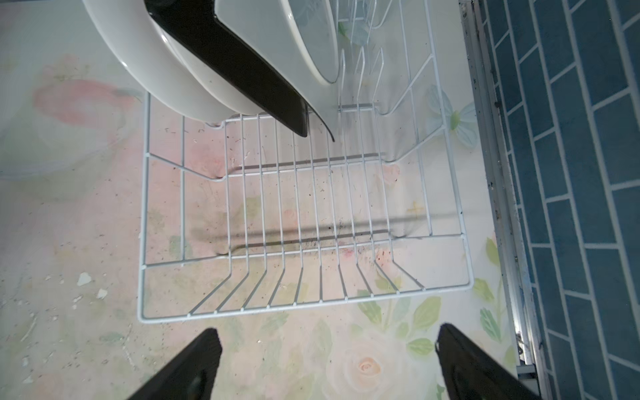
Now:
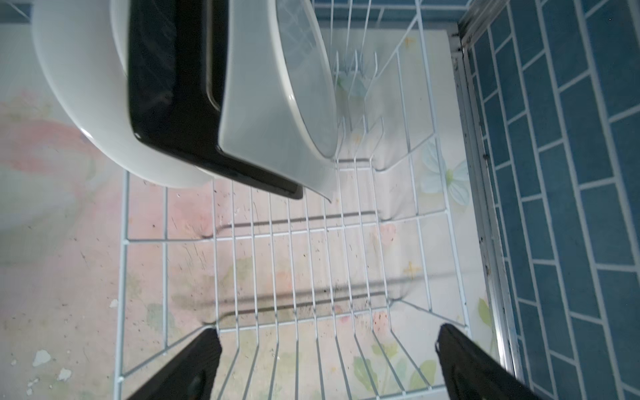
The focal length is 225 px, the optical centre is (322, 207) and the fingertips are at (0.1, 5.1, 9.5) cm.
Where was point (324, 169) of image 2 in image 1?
[325, 92]
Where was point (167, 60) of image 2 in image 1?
out of view
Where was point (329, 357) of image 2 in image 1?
[333, 288]
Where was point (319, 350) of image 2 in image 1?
[322, 280]
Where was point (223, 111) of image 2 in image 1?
out of view
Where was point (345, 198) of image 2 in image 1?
[349, 142]
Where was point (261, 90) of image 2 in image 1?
out of view
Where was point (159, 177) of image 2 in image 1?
[175, 104]
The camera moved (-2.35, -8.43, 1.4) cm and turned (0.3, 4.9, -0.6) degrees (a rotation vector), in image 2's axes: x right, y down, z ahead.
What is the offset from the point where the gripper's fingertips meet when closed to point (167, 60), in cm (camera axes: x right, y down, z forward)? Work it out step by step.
Same point in image 1: out of view, so can't triangulate
Depth ≈ 13.7 cm
Right of the camera ≈ -9.5 cm
Down from the camera ≈ -8.4 cm
From the fingertips = (right, down, depth) - fingertips = (-9.5, -8.4, 13.7) - (0.1, 5.1, 9.5) = (-9.6, -13.5, 4.2) cm
Between the fingers? no
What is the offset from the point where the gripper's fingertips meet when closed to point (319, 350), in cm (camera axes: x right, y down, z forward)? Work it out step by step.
Same point in image 1: (322, 280)
Lens distortion: small, but non-square pixels can throw off triangulation
Depth ≈ 31.7 cm
Right of the camera ≈ -0.6 cm
Down from the camera ≈ 18.8 cm
From the fingertips = (right, down, depth) - fingertips = (-0.6, 18.8, 31.7) - (0.1, 5.1, 9.5) = (-0.7, 13.7, 22.2) cm
Between the fingers? no
